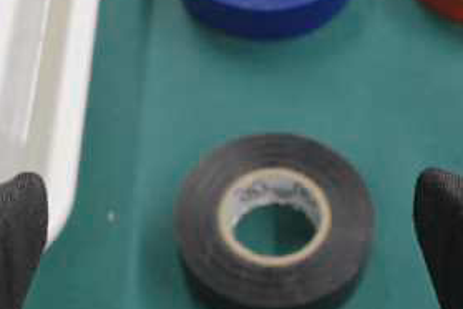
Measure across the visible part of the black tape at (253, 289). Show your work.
True size ≈ 6.4 cm
Edges: (176, 231), (372, 231)
Size in the image = 372 − 176 = 196 px
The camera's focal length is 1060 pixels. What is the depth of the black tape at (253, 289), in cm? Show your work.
Depth = focal length × true size / size in the image = 1060 × 6.4 / 196 = 34.6 cm
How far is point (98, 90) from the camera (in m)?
0.402
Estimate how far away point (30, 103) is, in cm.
39.8
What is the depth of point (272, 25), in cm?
40.7
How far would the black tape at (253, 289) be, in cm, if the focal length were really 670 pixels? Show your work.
Depth = focal length × true size / size in the image = 670 × 6.4 / 196 = 21.9 cm
